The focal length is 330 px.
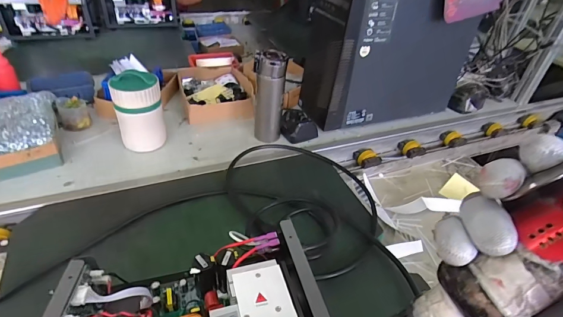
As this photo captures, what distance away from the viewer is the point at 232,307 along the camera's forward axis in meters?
0.32

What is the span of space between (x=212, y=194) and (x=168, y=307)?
0.27 metres

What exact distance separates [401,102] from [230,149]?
0.57 meters

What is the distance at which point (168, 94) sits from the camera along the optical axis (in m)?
0.94

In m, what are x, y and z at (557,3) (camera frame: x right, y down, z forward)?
(0.803, -0.452, 0.964)

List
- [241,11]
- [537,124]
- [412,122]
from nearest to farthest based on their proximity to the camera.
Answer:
[412,122] → [537,124] → [241,11]

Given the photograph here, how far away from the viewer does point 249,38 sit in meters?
1.67

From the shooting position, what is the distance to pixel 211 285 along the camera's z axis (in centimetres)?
38.9

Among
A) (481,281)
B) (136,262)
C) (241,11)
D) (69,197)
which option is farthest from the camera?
(241,11)

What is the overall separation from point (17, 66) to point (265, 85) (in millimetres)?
933

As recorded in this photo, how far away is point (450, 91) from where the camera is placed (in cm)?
95.2

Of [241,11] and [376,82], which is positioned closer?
[376,82]

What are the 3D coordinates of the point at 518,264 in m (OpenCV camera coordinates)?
(0.105, 0.047, 0.146)

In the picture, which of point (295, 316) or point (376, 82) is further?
point (376, 82)

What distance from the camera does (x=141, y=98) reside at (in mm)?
666

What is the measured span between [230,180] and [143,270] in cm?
23.3

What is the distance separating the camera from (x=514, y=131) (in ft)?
3.44

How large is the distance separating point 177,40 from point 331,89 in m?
0.84

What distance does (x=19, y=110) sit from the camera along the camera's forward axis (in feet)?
2.31

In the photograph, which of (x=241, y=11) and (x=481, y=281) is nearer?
(x=481, y=281)

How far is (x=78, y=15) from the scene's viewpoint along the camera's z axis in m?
1.23

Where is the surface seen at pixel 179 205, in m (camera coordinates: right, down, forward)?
(-0.184, 0.085, 0.597)

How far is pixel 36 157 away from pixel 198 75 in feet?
1.61
